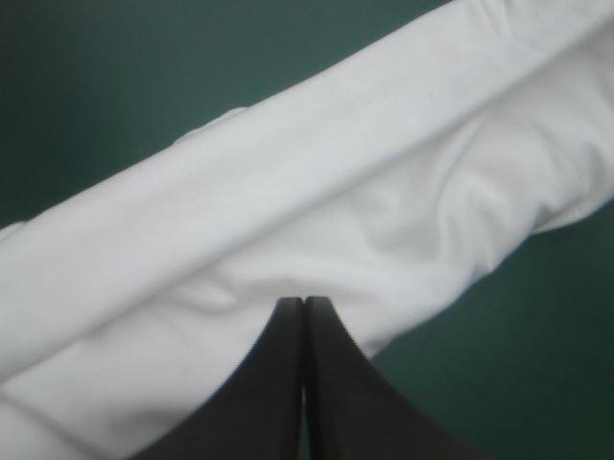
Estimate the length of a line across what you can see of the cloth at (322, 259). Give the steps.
Physical size ≈ 14.1 cm
Edges: (246, 108), (370, 354)
Apparent size = sqrt((370 - 246)^2 + (354 - 108)^2) = 275 px
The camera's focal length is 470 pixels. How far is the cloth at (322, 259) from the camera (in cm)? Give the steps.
Distance from the camera = focal length * physical size / apparent size = 470 * 14.1 / 275 = 24.1 cm
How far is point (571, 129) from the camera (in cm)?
27.1
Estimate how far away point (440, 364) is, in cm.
24.4
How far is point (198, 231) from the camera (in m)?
0.228
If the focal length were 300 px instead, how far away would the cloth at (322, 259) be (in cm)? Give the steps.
Distance from the camera = focal length * physical size / apparent size = 300 * 14.1 / 275 = 15.4 cm
